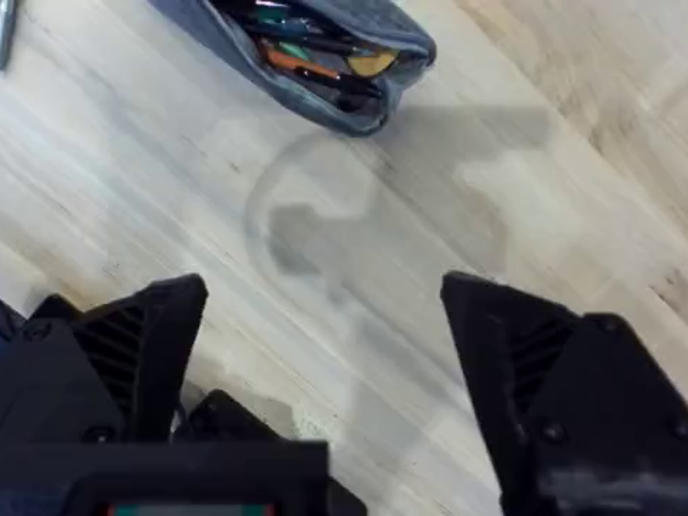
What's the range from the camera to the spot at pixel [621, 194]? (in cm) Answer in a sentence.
Along the camera's viewing axis, the spot at pixel [621, 194] is 44cm out.

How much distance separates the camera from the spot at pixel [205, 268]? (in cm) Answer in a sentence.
The spot at pixel [205, 268] lies at roughly 46cm from the camera.

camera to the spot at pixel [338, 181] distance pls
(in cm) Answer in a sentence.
The spot at pixel [338, 181] is at a depth of 44cm.

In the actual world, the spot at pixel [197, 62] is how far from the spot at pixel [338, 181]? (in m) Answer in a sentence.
The real-world distance between the spot at pixel [197, 62] and the spot at pixel [338, 181] is approximately 0.15m.

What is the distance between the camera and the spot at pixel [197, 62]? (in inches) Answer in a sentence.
The spot at pixel [197, 62] has a depth from the camera of 16in.

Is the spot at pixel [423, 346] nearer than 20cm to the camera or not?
No.

